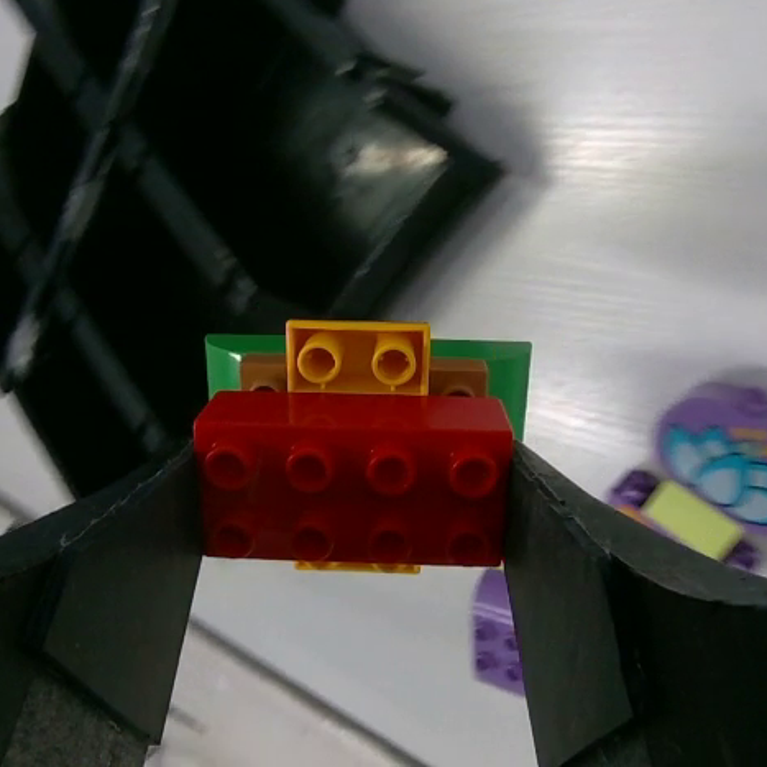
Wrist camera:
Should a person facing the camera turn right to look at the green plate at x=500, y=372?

no

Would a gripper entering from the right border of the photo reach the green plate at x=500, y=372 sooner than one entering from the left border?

yes

